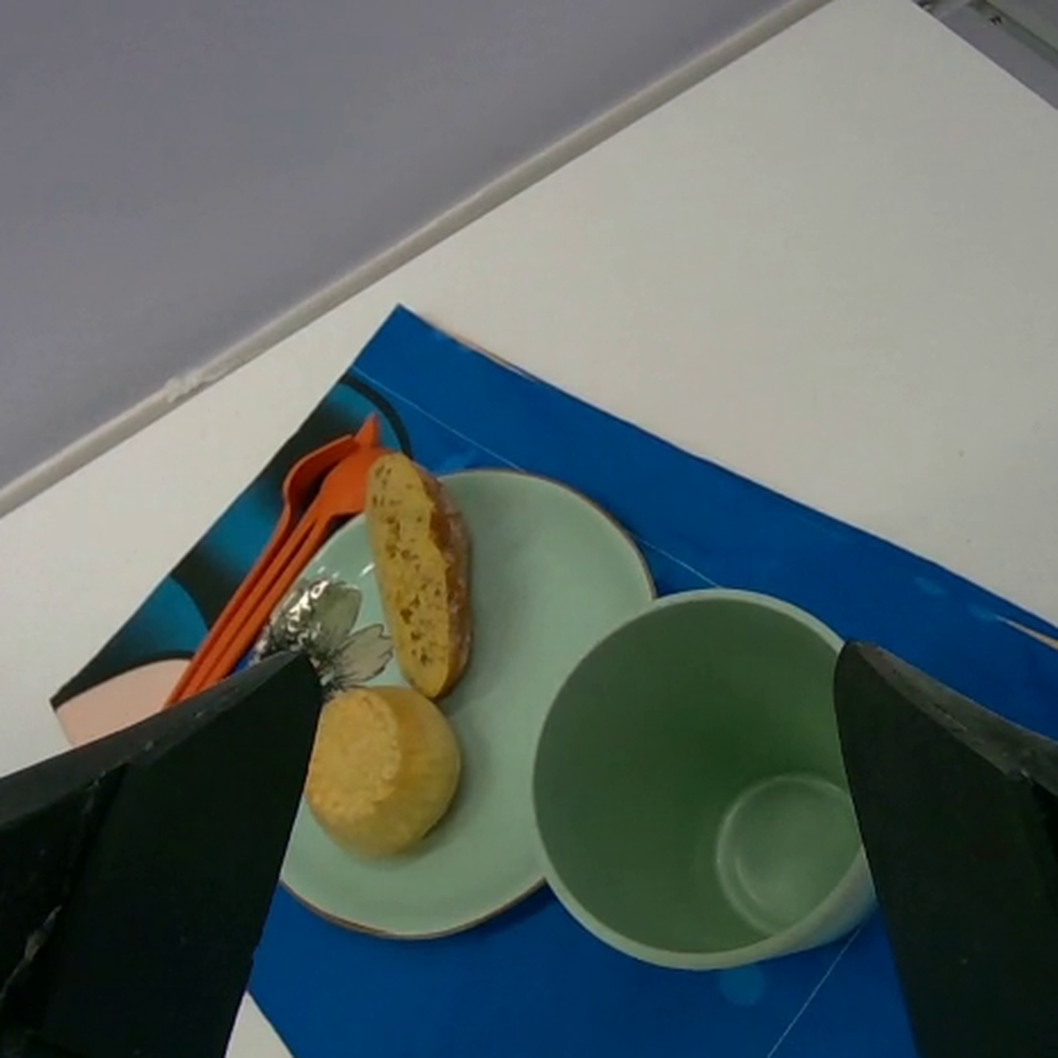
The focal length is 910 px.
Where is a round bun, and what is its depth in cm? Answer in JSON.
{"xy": [385, 755], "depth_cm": 33.3}
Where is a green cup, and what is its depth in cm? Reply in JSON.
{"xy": [695, 812], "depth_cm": 30.0}
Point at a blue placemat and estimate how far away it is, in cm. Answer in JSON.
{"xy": [506, 1006], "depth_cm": 32.0}
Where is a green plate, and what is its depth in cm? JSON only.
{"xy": [558, 576], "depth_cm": 38.3}
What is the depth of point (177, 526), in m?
0.500
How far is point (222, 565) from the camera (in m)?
0.469
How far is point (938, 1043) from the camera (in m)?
0.102
